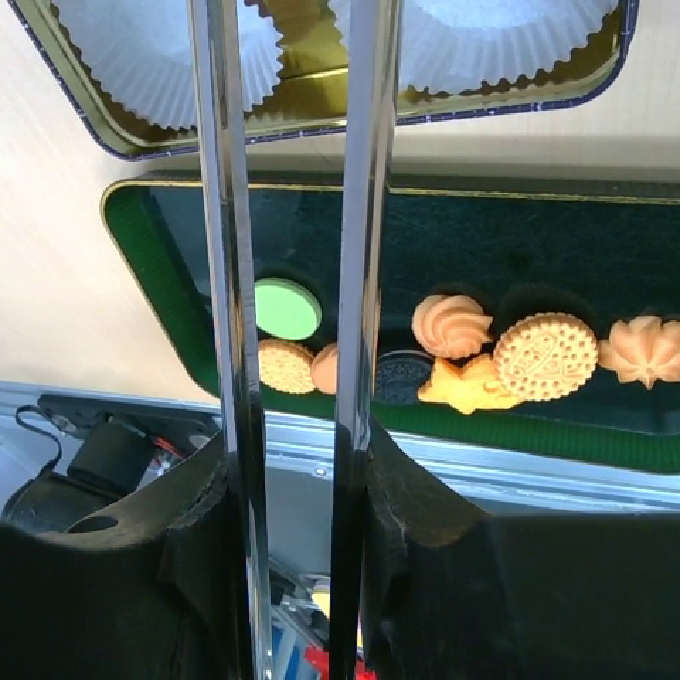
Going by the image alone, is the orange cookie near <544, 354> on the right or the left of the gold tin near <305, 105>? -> right
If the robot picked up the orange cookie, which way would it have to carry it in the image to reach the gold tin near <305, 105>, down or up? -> up
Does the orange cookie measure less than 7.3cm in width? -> yes
